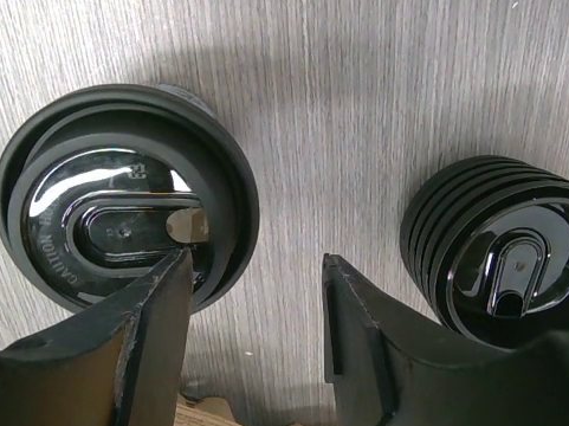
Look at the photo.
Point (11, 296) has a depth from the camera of 27.2 centimeters.
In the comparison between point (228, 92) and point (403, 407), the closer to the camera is point (403, 407).
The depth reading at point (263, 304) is 29.3 centimeters.
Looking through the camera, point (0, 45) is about 21.3 centimeters away.
